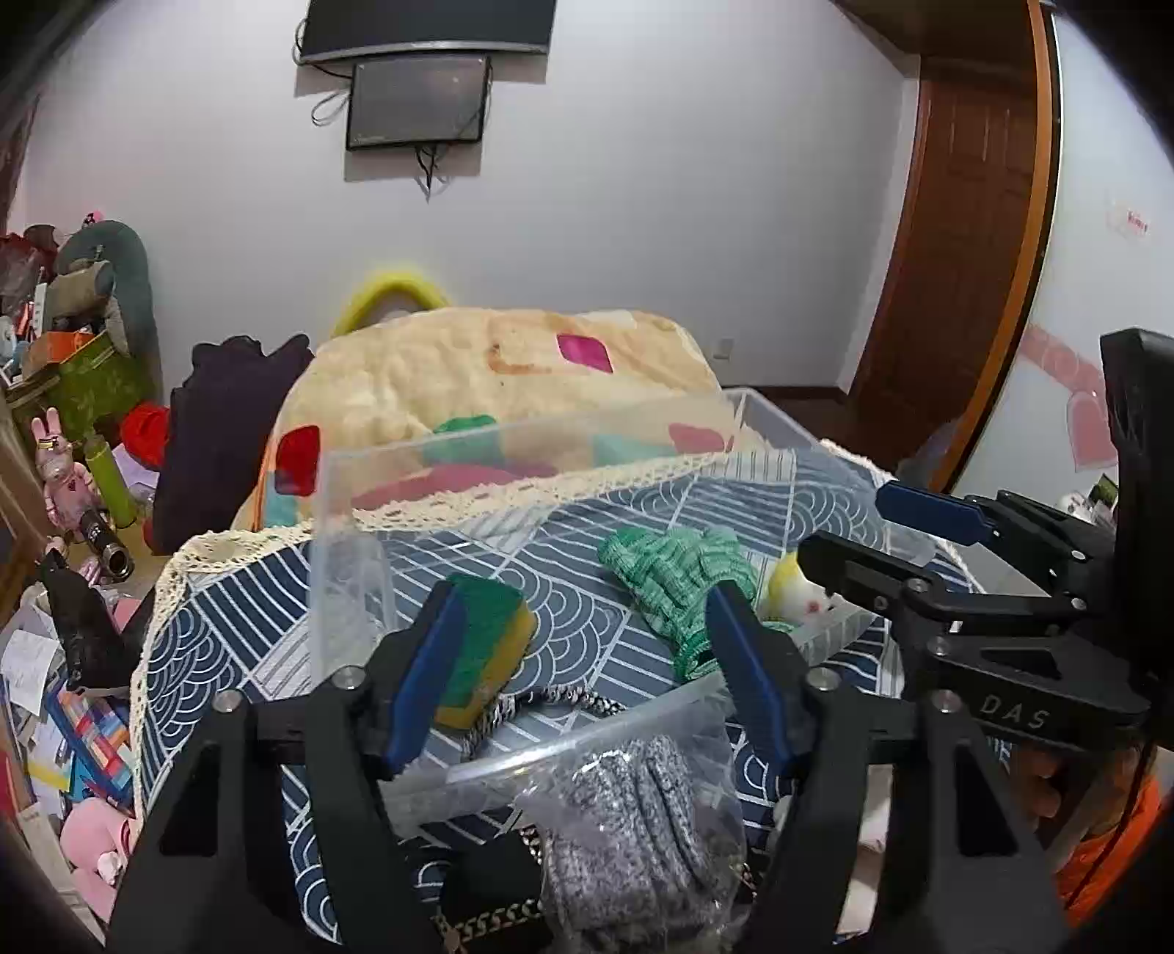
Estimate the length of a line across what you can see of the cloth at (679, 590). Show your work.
Actual span ≈ 5.7 cm
Endpoints: (643, 614), (740, 550)
Apparent span = √((740 - 643)² + (614 - 550)²) = 116 px
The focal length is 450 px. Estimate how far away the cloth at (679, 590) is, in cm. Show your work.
Distance = focal length · actual span / apparent span = 450 · 5.7 / 116 = 22.1 cm
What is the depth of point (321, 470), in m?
0.181
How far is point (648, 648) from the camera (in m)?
0.205
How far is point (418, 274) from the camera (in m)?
1.247
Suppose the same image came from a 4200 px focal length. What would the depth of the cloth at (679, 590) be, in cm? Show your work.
Distance = focal length · actual span / apparent span = 4200 · 5.7 / 116 = 206.4 cm
